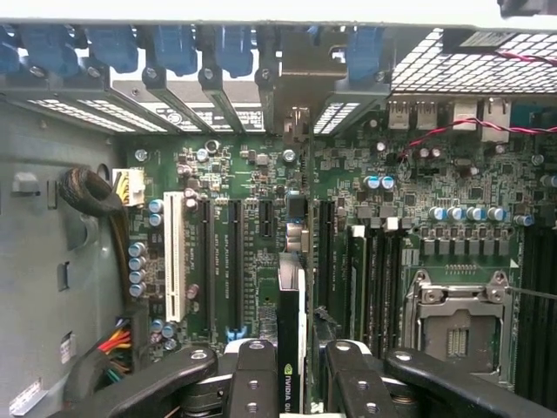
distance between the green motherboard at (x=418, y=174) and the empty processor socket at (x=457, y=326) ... 0.111 m
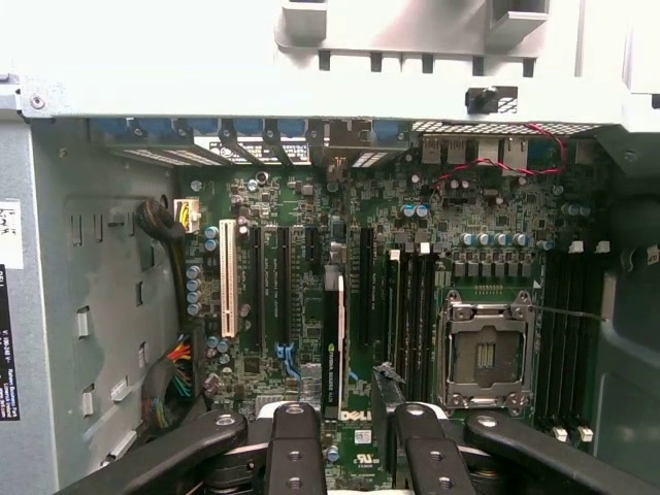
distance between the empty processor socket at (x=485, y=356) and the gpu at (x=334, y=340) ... 0.147 m
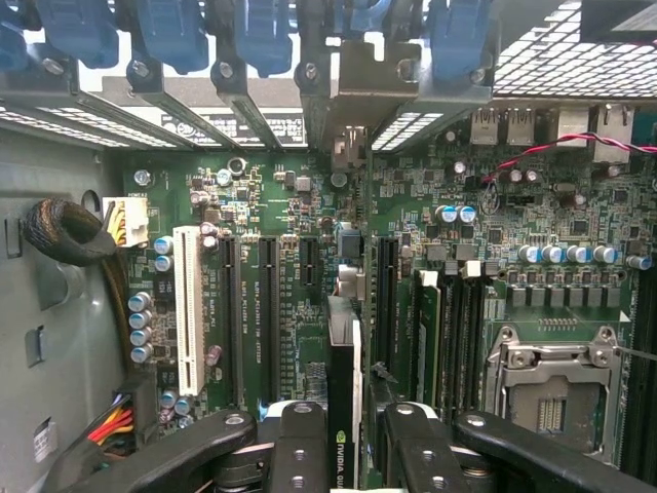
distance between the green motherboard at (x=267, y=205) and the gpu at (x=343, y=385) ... 0.104 m
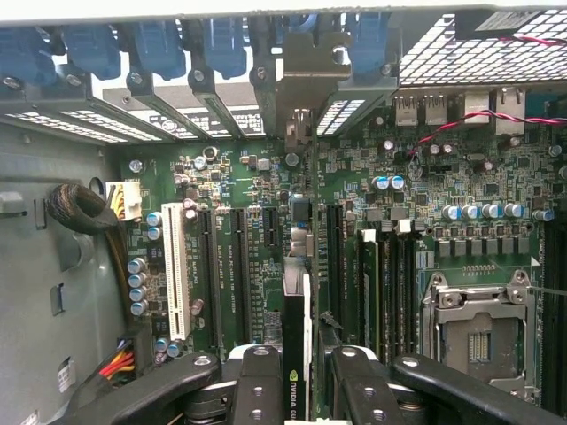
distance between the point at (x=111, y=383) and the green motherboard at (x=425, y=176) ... 0.221 m
